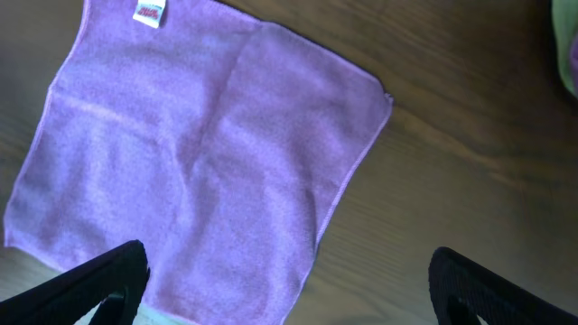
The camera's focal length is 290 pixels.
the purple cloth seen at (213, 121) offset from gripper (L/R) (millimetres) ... left: 68
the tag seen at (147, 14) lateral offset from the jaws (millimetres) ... left: 124
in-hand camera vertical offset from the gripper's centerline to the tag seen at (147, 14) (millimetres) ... up: 82
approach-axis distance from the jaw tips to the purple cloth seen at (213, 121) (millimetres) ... 187
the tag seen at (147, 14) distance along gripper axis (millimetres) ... 214
